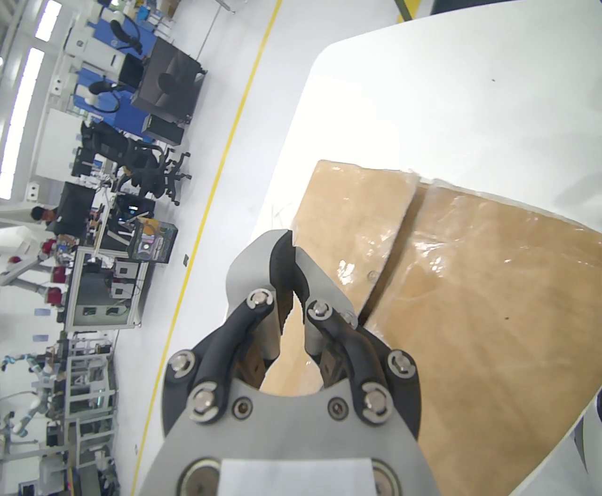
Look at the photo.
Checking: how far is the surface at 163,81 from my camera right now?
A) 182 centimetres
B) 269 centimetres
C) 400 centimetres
B

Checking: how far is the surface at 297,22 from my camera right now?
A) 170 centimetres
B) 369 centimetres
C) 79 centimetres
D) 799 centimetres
A

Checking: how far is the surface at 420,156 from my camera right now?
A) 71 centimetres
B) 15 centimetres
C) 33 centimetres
C

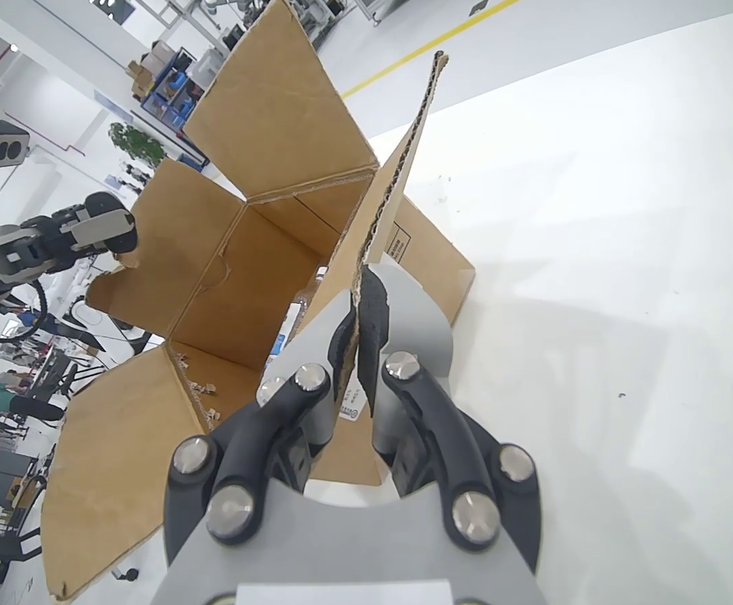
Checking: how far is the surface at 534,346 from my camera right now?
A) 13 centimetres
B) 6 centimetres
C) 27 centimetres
C

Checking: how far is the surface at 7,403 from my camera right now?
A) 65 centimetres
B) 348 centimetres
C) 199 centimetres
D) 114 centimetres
B

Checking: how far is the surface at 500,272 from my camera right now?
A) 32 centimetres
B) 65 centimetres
A

